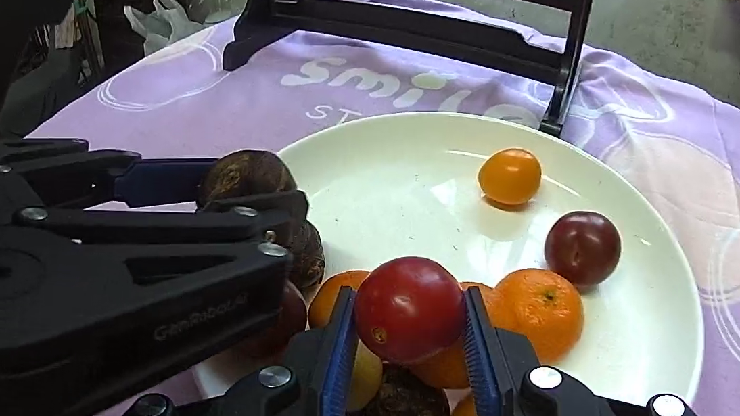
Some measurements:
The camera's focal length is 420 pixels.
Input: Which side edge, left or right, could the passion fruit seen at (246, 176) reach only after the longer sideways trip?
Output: right
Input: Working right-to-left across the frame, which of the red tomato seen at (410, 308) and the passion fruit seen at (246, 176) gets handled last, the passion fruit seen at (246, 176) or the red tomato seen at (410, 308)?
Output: the passion fruit
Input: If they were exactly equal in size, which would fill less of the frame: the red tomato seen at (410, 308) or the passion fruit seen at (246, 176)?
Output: the passion fruit
